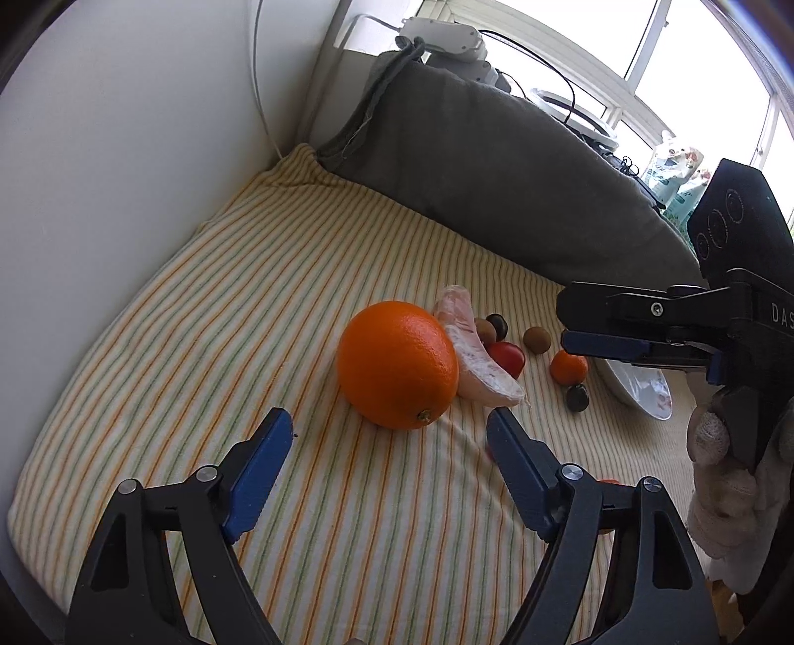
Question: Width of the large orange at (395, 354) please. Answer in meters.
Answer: 0.059m

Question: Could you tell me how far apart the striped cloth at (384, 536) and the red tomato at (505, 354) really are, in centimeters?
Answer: 15.3cm

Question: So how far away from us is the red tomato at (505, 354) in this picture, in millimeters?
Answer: 217mm

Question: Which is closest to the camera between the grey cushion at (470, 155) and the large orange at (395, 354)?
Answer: The large orange

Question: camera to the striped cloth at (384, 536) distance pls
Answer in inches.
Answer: 4.7in

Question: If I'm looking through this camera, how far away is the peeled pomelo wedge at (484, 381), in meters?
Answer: 0.187m

